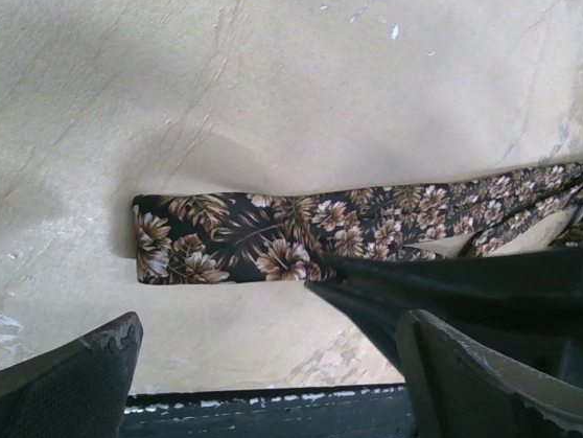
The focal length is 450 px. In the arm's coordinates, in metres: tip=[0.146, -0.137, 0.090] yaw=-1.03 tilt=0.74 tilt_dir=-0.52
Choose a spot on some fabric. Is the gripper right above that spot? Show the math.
Fabric: pixel (215, 237)
Where the gripper would land: (179, 238)
Offset right in the picture ≈ 0.017 m
Offset up in the picture ≈ -0.004 m
Picture right, in the arm's axes = (cos(yaw), sin(yaw)) = (cos(-1.03), sin(-1.03)) = (0.515, -0.857)
Picture up, in the arm's axes = (-sin(yaw), cos(yaw)) = (0.857, 0.515)
Move = offset right · picture right + offset up · picture up = 0.017 · (0.515, -0.857) + (-0.004) · (0.857, 0.515) = (0.005, -0.017) m
Goal = tip + move = (0.146, -0.137) + (0.005, -0.017) = (0.151, -0.154) m
Distance to move = √(0.005² + (-0.017)²) = 0.018 m
Lined up (within 0.02 m)? 0.018 < 0.02, so yes
